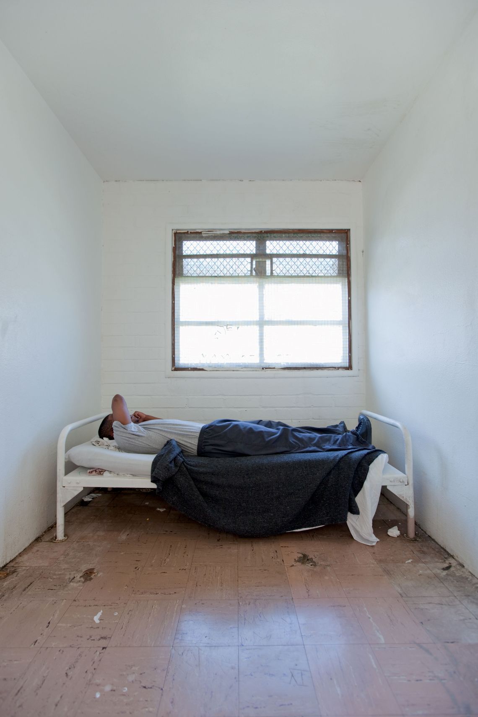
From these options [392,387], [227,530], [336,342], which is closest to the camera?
[227,530]

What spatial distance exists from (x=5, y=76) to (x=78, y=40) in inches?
17.8

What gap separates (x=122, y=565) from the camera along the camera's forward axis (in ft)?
6.93

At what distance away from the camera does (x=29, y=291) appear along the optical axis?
92.6 inches

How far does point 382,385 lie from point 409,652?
1979 millimetres

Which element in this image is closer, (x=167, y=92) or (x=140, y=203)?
(x=167, y=92)

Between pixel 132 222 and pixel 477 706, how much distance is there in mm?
3719

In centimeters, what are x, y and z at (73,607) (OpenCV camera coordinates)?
(-74, 112, 176)

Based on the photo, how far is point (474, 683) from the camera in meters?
1.32

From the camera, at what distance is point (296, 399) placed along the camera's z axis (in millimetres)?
3490

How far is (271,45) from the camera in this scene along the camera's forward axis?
2051 mm

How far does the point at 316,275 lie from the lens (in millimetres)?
3568

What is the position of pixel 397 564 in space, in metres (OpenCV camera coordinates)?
(0.85, 1.10, 2.09)

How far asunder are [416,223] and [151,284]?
86.4 inches

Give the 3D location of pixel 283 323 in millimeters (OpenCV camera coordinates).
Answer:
(405, -321, 3541)

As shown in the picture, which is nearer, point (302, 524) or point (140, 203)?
point (302, 524)

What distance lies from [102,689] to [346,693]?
0.82 m

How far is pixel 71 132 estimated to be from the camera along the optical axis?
9.37 feet

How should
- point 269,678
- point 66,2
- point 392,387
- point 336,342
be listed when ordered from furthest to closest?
point 336,342 > point 392,387 > point 66,2 > point 269,678

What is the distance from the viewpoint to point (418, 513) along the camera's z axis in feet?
8.49

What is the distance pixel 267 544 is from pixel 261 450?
21.7 inches

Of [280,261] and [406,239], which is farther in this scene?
[280,261]

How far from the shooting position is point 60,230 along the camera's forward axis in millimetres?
2752
